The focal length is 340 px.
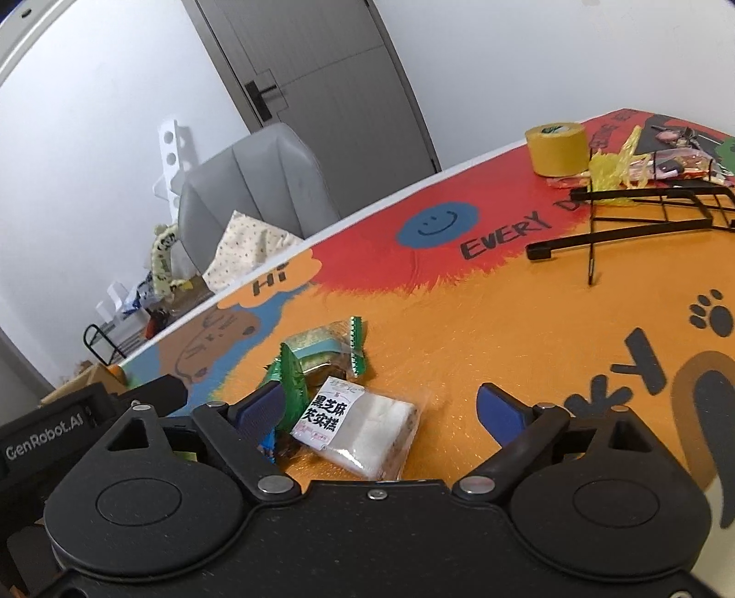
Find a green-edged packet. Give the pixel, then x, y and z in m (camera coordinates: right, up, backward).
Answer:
(331, 345), at (-0.033, -0.030, -0.245)

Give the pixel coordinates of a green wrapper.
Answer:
[292, 382]

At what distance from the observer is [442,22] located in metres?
0.927

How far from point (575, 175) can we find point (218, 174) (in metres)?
0.905

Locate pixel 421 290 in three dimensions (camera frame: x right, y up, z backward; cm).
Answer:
(3.7, 1.1, -28.8)

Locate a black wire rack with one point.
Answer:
[643,216]

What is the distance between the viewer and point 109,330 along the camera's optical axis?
1757 millimetres

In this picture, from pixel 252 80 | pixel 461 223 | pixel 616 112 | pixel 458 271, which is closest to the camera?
pixel 458 271

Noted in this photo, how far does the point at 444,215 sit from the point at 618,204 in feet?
0.626

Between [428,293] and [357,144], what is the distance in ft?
5.407

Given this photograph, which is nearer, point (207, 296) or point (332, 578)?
point (332, 578)

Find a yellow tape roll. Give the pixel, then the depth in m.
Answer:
(557, 150), 0.318 m

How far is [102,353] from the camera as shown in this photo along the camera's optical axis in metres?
1.797

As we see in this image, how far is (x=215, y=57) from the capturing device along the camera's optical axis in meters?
1.227

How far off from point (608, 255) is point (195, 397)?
1.294ft

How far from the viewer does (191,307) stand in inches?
60.91

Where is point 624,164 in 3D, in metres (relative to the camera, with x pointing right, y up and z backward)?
(0.241, 0.136, -0.251)

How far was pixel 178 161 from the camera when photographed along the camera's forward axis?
4.569 feet

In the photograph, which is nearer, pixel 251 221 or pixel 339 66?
pixel 251 221

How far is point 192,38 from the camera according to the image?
113.0 centimetres

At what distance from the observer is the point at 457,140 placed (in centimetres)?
146.1
